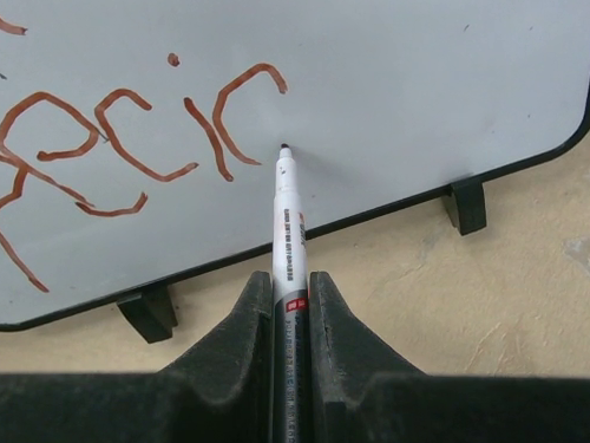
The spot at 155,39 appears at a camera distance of 0.163 meters.
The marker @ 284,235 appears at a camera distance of 0.146 meters.
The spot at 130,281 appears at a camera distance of 0.238 meters.
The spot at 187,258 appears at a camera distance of 0.232 meters.
